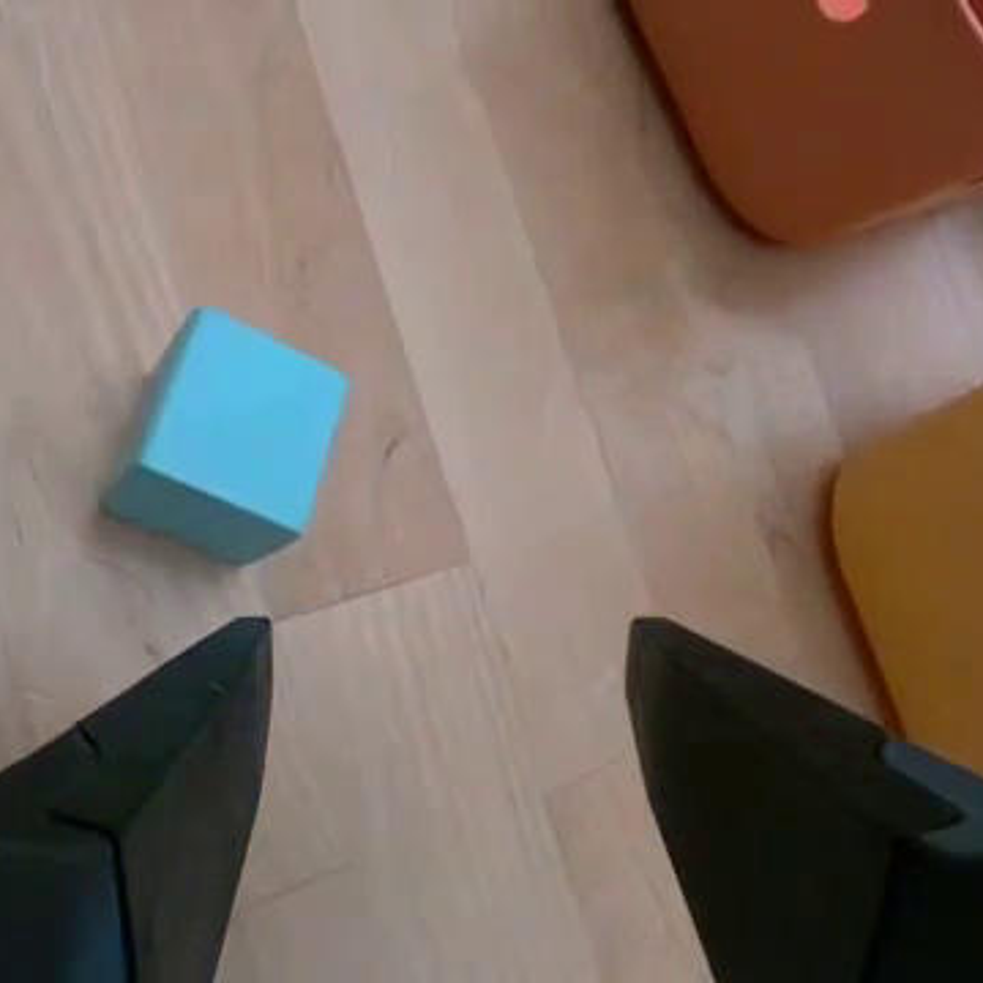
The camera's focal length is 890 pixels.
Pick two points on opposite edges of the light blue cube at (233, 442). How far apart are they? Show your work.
True span ~ 3.9 cm
Edge pixels: (192, 544), (275, 339)
Span in the image = sqrt((275 - 192)**2 + (544 - 339)**2) = 221 px
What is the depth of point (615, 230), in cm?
23.8
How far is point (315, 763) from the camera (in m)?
0.164
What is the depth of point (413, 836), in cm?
16.9
